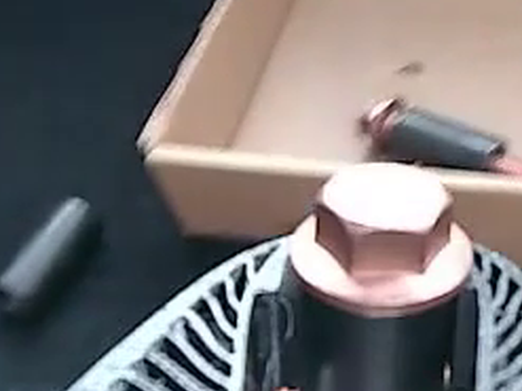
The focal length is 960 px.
What's the dark sleeve's width? Tell me briefly.
Answer: Approximately 1.8 centimeters.
please estimate depth for the dark sleeve
Tell me briefly.
Answer: Depth: 31.8 centimeters.
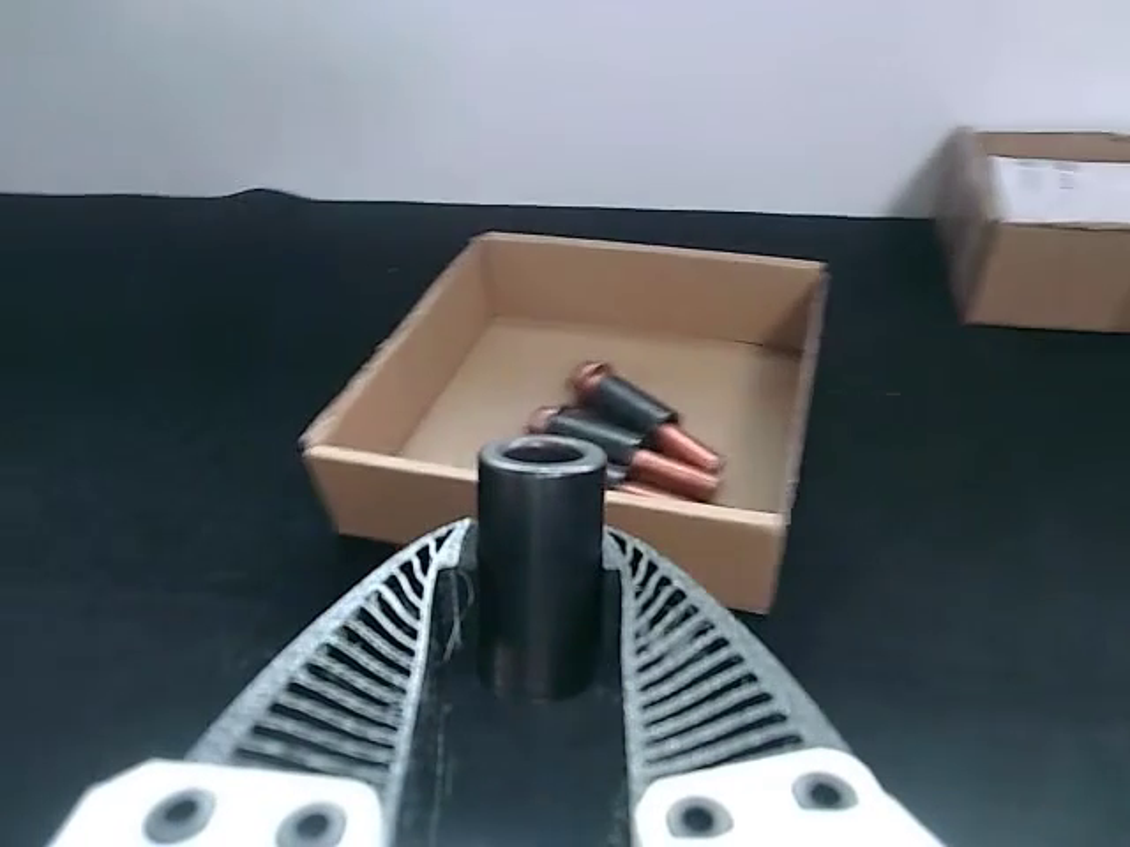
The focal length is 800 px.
What's the black sleeve's width? Tell me briefly.
Answer: Approximately 1.8 centimeters.
please estimate depth for the black sleeve
Tell me briefly.
Answer: Depth: 11.5 centimeters.
